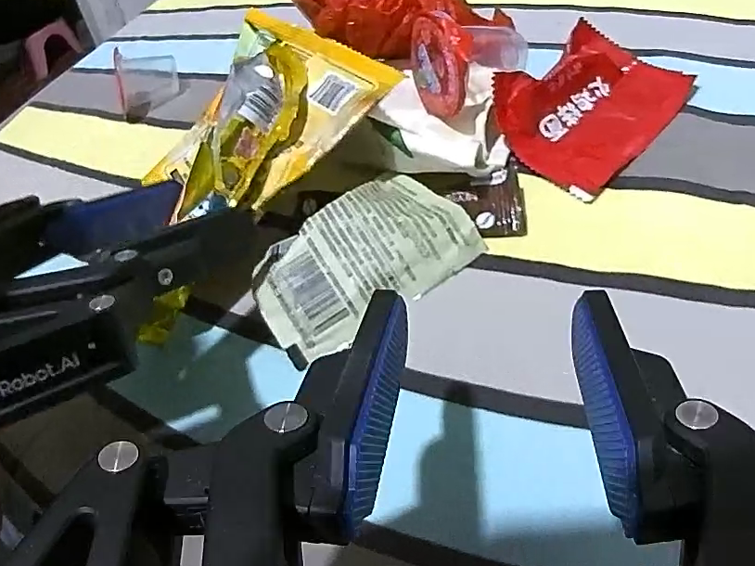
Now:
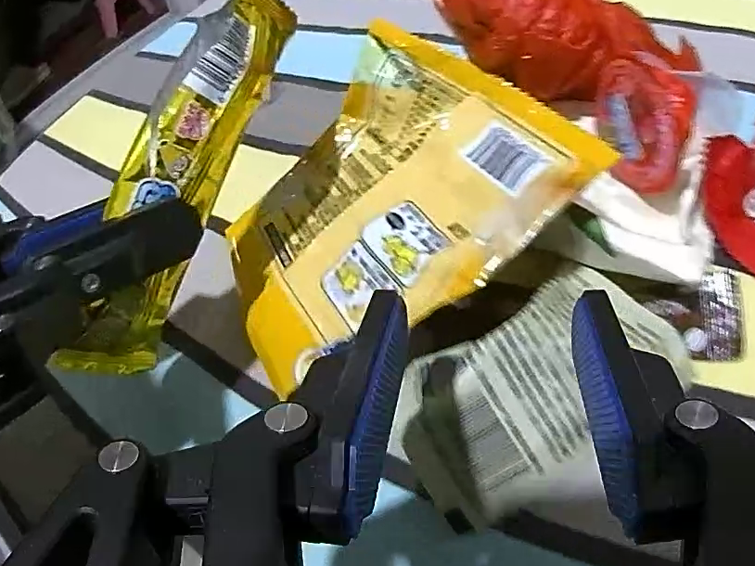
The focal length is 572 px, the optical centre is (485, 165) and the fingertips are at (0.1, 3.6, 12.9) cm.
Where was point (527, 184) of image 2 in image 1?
[343, 105]
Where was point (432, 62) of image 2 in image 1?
[288, 36]
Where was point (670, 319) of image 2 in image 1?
[463, 205]
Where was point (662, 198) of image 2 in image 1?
[459, 120]
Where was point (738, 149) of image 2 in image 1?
[528, 83]
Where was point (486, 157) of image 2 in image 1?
[321, 95]
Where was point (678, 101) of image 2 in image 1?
[455, 40]
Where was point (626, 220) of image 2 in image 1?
[421, 130]
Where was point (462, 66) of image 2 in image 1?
[309, 36]
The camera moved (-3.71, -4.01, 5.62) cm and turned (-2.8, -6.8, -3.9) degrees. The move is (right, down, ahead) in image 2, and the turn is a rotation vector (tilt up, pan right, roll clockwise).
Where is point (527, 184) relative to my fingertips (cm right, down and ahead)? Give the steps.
In image 1: (343, 105)
Lens distortion: small
With the camera's turn undone = (343, 105) rotated by (2.8, 6.8, 3.9) degrees = (418, 71)
Disparity in y = 71 − 184 = -113 px
Pixels from centre = 71 − 165 = -94 px
Depth = (focal length × move down − pixels from centre × move ahead) / disparity = (572 × (-4.01) − (-94) × 5.62) / (-113) = (-2293.72 − (-528.28)) / (-113) = -1765.44 / (-113) = 15.6 cm
Right of the camera = (x − centre x) × depth / focal length = (527 − 485) × 15.6 / 572 = 1.1 cm
Down from the camera = (y − centre y) × depth / focal length = (184 − 165) × 15.6 / 572 = 0.5 cm
From the fingertips = (right, down, depth) − fingertips = (1.1, 0.5, 15.6) − (0.1, 3.6, 12.9) = (1.0, -3.1, 2.7) cm
Between the fingers? no
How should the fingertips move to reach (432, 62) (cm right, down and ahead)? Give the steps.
In image 1: (288, 36)
Lens distortion: too large to triangulate
Depth by eye ≈ 19.1 cm
Right of the camera = (x − centre x) × depth / focal length = (432 − 485) × 19.1 / 572 = -1.8 cm
Down from the camera = (y − centre y) × depth / focal length = (62 − 165) × 19.1 / 572 = -3.4 cm
From the fingertips = (right, down, depth) − fingertips = (-1.8, -3.4, 19.1) − (0.1, 3.6, 12.9) = (-1.9, -7.0, 6.2) cm
Between the fingers? no
